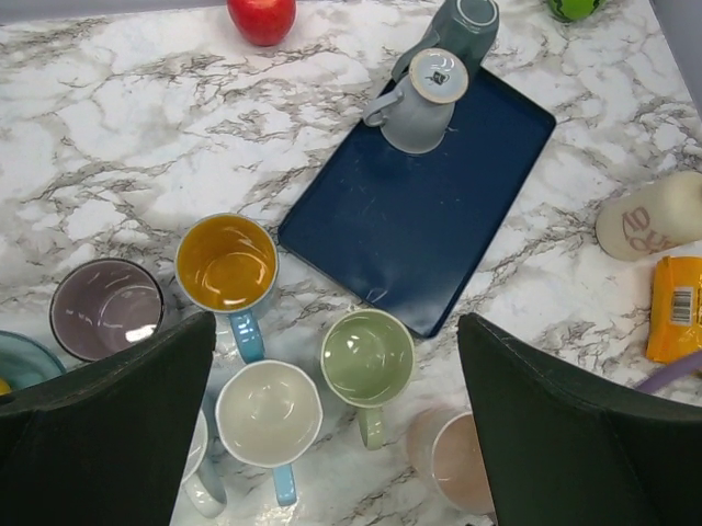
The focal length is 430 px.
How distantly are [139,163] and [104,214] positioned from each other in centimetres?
6.8

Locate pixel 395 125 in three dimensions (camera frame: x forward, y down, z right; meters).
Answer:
(0.509, -0.170, 0.049)

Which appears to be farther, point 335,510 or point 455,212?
point 455,212

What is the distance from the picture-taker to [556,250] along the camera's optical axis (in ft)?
1.791

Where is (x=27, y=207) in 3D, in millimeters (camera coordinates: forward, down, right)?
(446, -64, -342)

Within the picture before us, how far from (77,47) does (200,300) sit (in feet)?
1.212

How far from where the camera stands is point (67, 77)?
485 millimetres

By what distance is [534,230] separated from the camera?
54.7 centimetres

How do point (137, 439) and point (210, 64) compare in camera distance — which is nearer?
point (137, 439)

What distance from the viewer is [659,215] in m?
0.463

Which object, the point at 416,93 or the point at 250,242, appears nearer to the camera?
the point at 250,242

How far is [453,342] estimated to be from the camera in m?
0.495

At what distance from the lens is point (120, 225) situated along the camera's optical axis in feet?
1.504

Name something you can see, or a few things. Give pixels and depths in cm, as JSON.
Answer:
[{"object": "green mug", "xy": [368, 359], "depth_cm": 45.9}, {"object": "pink mug", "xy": [461, 461], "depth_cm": 41.7}]

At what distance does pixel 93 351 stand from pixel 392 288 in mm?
299

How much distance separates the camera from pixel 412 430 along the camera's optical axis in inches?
17.80

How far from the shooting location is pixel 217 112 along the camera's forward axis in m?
0.507

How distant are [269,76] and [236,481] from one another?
463mm
